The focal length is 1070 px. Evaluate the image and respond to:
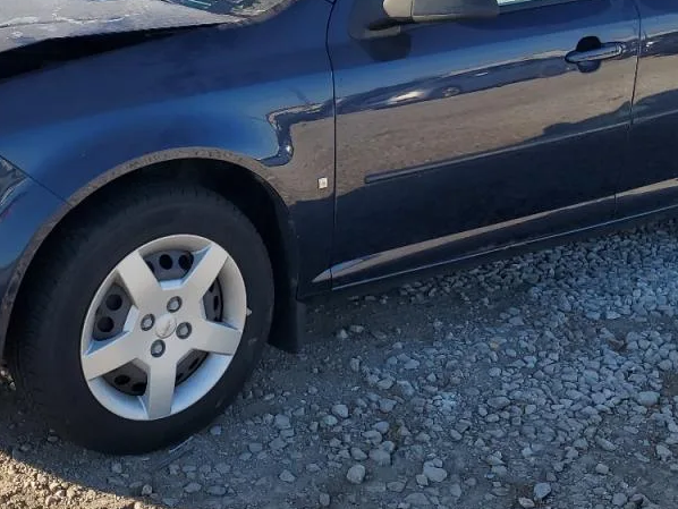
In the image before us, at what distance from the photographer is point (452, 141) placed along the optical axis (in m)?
3.23

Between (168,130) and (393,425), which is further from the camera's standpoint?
(393,425)

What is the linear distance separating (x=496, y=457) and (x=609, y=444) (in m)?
0.35

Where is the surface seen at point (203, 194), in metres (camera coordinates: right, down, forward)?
(-0.35, -0.16, 2.75)

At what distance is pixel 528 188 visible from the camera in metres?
3.51

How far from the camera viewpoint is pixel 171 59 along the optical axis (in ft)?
8.85

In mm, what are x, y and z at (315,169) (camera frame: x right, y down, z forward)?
(-65, -236, 2944)

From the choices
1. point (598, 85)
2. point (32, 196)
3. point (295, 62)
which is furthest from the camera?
point (598, 85)

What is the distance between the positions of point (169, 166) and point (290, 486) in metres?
0.90

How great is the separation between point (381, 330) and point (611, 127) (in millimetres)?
1039

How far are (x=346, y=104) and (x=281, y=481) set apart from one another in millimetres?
1031

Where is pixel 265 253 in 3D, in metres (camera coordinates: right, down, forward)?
(-0.20, 0.00, 2.93)

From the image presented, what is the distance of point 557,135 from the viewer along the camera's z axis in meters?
3.50

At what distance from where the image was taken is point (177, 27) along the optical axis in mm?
2765

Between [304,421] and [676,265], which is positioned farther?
[676,265]

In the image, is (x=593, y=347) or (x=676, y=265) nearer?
(x=593, y=347)

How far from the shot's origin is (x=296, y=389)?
331 cm

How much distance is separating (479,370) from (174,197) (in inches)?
51.2

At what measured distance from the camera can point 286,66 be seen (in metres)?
2.85

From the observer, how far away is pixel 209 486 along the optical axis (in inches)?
111

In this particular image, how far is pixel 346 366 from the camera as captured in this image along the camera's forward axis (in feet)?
11.4

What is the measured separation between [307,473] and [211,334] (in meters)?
0.45

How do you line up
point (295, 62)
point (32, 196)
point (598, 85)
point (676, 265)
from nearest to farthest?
point (32, 196) < point (295, 62) < point (598, 85) < point (676, 265)
